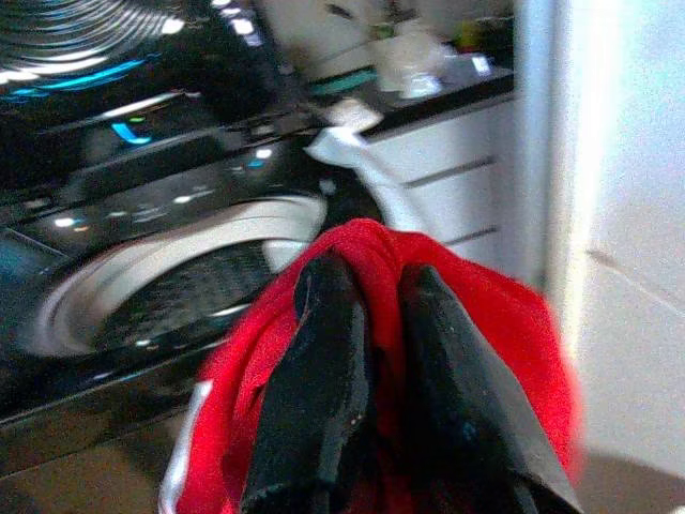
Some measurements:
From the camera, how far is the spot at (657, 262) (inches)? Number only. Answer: 9.2
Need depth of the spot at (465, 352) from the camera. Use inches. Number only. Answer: 2.5
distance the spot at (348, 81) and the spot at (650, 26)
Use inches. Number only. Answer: 27.2
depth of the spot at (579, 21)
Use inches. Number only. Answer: 9.2
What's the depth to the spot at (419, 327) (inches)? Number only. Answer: 2.8
